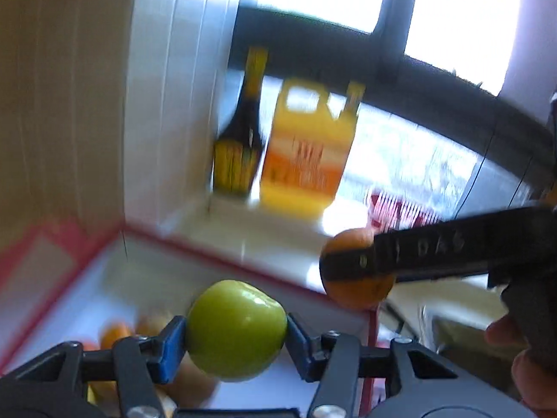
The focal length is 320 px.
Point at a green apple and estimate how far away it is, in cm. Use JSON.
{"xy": [235, 325], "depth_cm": 12.2}
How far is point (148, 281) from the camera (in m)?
0.36
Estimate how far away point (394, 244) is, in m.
0.12
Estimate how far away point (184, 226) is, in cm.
51.5
